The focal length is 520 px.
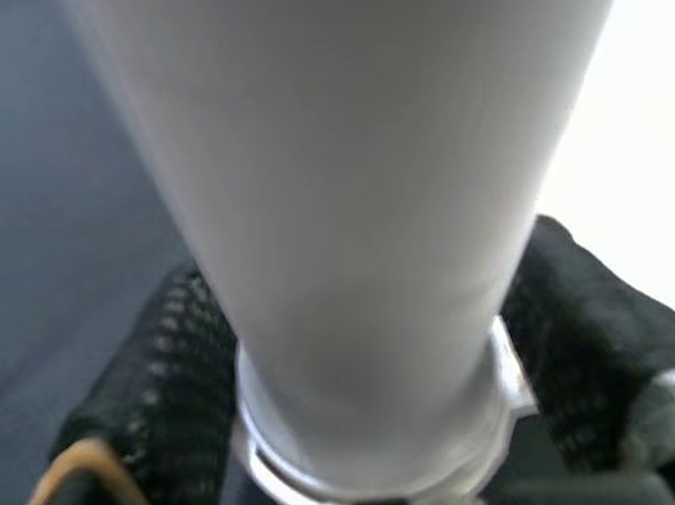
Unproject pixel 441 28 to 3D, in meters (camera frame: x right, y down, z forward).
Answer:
(0.008, -0.018, 0.041)

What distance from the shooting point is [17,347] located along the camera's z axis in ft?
0.467

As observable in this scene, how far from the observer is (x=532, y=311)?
0.069 meters

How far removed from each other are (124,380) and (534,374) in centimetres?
5.1

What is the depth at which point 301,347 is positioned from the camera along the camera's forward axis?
5.8cm

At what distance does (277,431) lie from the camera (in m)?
0.076

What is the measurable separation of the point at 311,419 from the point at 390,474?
0.055 ft

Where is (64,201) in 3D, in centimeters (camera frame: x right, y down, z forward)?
(-9.4, -1.8, 17.5)

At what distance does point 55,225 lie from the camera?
0.168 meters

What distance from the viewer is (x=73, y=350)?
143 mm

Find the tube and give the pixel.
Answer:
(358,197)

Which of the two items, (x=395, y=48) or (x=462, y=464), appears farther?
(x=462, y=464)

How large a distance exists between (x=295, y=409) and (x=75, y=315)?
10.8 cm

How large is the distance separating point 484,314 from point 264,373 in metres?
0.028

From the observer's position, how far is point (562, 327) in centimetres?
6.4

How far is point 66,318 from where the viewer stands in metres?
0.149

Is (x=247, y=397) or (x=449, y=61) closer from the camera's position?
(x=449, y=61)

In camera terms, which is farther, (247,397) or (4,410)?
(4,410)
